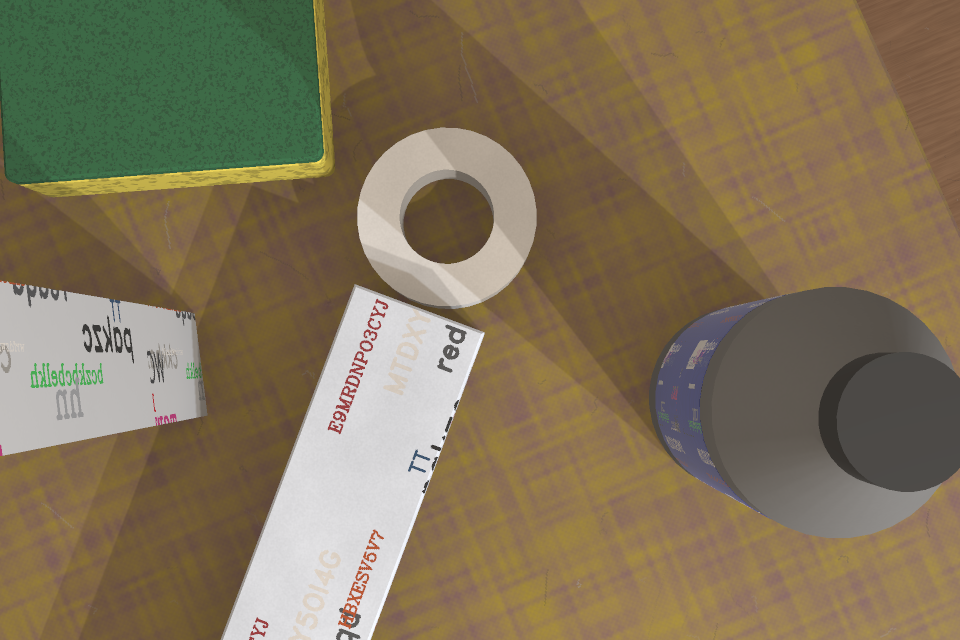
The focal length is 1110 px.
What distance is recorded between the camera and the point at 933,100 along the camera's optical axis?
1.33 metres

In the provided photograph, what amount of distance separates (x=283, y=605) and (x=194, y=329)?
10.2cm

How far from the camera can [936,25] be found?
1.34 m

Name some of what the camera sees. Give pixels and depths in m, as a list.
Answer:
- bottle [812,409]: 0.257 m

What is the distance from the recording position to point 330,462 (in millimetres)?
352

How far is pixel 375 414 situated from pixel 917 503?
0.16 meters

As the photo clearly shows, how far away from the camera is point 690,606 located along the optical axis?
38.8 centimetres

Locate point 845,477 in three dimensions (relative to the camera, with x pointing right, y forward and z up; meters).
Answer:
(0.085, 0.257, -0.037)

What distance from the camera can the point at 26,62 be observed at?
0.36 metres

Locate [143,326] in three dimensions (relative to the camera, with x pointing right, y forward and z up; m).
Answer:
(-0.100, 0.329, -0.002)

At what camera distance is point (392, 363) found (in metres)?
0.35

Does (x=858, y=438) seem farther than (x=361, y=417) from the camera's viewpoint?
No

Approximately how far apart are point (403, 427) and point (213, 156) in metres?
0.11

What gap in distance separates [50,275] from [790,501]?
0.27m

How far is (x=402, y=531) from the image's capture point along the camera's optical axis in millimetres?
351

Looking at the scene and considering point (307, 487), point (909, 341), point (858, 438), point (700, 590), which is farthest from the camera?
point (700, 590)

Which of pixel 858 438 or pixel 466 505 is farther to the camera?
pixel 466 505

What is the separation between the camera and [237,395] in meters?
0.39
